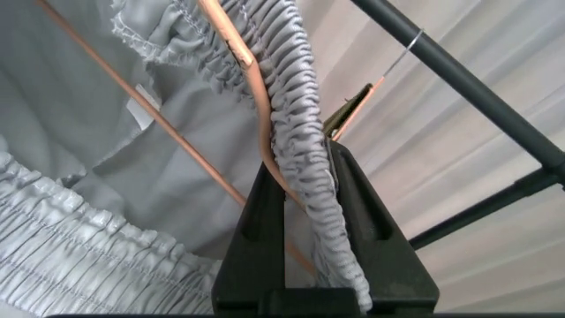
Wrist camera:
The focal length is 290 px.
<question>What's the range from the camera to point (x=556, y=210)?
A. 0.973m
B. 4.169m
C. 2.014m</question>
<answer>A</answer>
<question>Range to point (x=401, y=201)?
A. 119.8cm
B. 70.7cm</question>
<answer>A</answer>
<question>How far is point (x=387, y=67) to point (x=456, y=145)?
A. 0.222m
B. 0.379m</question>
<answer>B</answer>
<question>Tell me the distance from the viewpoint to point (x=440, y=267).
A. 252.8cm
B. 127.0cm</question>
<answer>B</answer>
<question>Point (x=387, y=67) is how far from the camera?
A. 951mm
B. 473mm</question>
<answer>A</answer>
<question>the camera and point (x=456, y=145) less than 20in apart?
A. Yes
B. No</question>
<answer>B</answer>
